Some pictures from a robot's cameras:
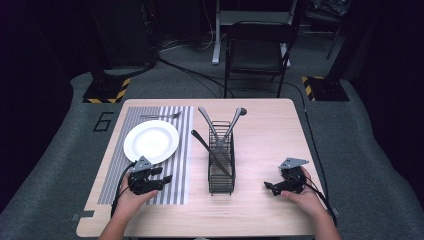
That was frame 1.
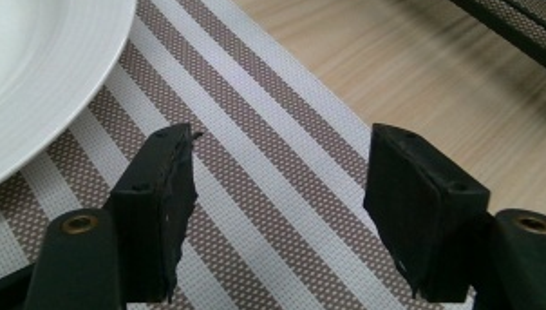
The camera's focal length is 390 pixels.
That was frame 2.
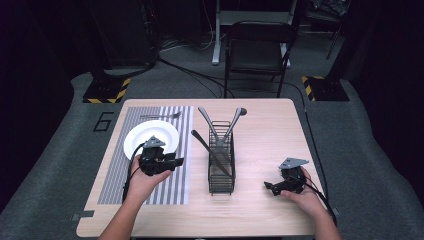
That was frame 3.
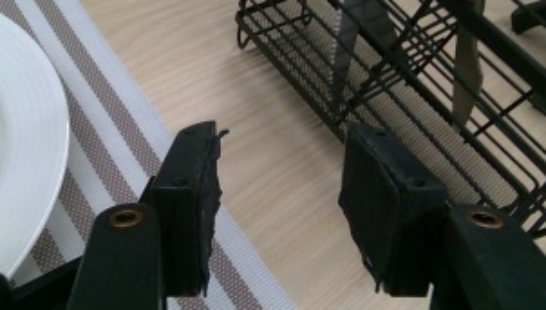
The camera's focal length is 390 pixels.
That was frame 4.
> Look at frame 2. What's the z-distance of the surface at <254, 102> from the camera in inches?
approx. 6.9 in
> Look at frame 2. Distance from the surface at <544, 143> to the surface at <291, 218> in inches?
approx. 5.2 in
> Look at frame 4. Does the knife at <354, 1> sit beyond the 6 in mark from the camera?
yes
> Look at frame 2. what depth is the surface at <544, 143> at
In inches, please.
approx. 7.6 in
